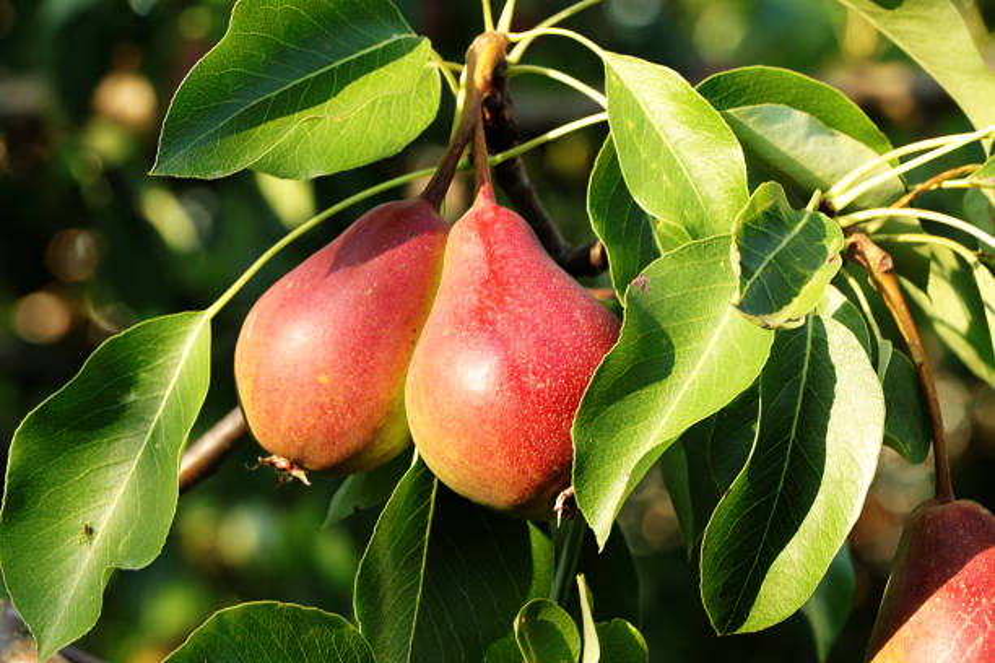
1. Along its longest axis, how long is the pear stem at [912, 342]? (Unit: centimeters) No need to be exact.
9 cm
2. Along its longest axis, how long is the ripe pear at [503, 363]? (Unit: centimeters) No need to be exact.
9 cm
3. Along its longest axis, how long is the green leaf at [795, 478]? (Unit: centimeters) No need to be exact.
9 cm
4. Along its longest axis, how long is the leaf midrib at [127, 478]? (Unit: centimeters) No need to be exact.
11 cm
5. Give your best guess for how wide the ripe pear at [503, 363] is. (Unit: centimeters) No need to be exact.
5 cm
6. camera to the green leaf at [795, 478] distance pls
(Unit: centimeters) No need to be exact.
52 cm
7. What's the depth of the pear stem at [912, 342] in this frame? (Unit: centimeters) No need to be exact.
56 cm
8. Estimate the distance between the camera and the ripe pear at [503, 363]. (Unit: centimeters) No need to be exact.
51 cm
